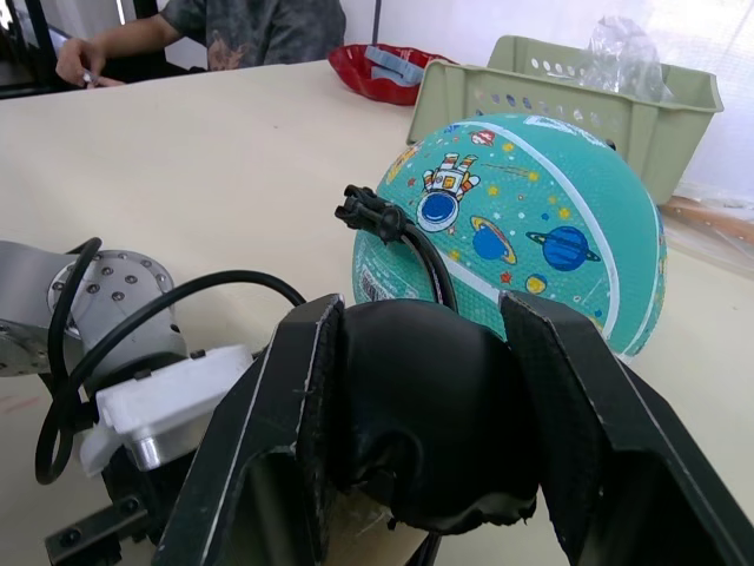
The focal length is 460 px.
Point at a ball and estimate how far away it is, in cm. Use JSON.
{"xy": [531, 224], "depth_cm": 20.3}
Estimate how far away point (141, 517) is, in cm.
17.9
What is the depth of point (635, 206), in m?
0.214
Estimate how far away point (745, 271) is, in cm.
43.0
